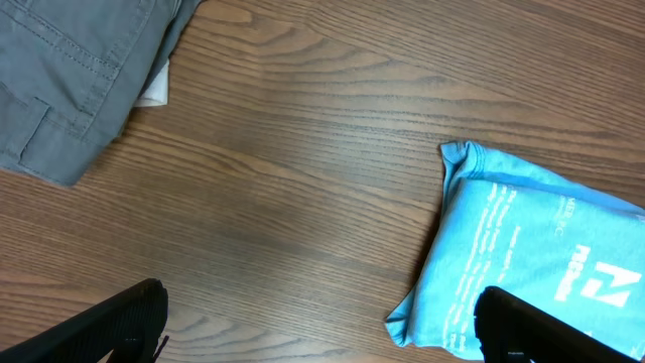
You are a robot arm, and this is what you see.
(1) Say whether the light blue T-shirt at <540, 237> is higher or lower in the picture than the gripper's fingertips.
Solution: higher
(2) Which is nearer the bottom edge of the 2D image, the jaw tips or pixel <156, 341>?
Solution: pixel <156, 341>
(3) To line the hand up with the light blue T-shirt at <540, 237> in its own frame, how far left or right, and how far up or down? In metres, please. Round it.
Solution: 0.20 m to the right / 0.10 m down
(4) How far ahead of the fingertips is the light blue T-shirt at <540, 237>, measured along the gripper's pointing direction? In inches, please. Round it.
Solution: ~7 in
